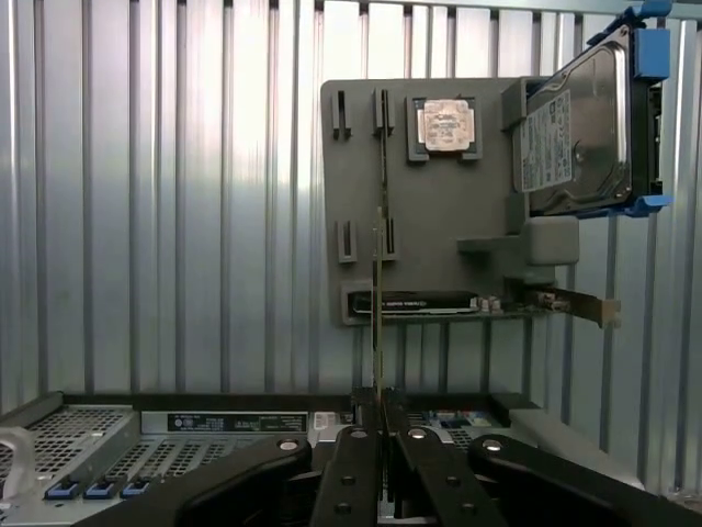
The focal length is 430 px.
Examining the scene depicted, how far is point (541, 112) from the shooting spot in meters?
0.329

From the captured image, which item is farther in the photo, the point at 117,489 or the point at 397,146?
the point at 397,146

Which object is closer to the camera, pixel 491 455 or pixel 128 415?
pixel 491 455

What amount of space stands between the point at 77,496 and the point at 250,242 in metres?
0.218

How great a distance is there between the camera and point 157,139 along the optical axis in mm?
374

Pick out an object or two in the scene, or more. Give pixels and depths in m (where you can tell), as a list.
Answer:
- ram [380,318]
- grey holder [440,230]: 0.383 m

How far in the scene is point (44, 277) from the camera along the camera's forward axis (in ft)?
1.218

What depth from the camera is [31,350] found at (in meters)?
0.371

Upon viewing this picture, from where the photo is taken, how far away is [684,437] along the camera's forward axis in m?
0.413

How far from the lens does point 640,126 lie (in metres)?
0.243

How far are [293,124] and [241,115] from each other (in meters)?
0.046

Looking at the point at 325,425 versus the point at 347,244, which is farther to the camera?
the point at 347,244

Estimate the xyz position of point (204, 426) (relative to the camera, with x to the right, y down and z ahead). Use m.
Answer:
(-0.123, 0.134, 0.365)

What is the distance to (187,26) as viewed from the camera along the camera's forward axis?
0.375m

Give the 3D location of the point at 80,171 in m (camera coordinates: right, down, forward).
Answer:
(-0.233, -0.084, 0.371)

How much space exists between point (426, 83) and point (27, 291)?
39.2 centimetres

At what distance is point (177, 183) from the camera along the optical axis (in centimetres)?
37.6

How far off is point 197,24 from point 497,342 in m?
0.391
